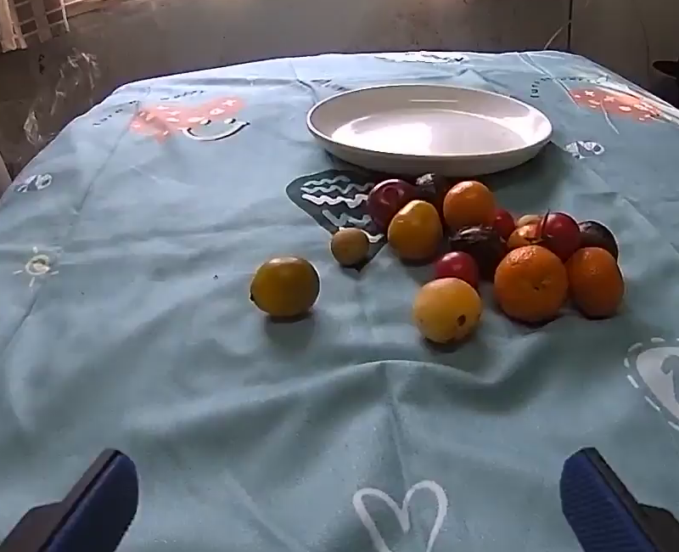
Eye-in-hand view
[INFO] the plate at 429,127 range from camera (centimeters): 55
[INFO] depth excess of the surface at 265,37 over the surface at 498,87 (centimeters): 61
[INFO] the surface at 180,458 depth (centimeters): 23
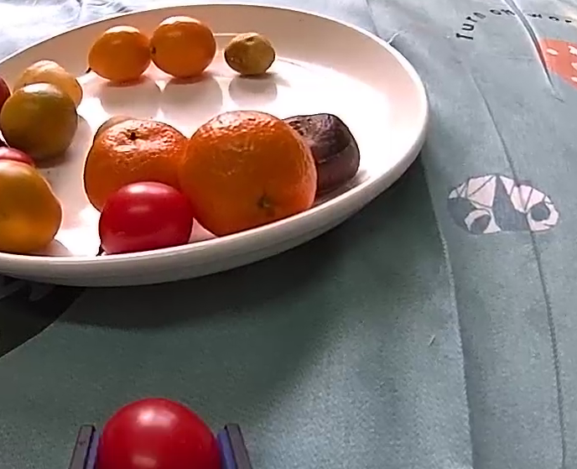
[INFO] the red tomato at 158,464 range from camera (centimeters): 10
[INFO] depth excess of the surface at 148,246 over the surface at 459,449 (centimeters): 3
[INFO] the surface at 392,108 depth (centimeters): 23
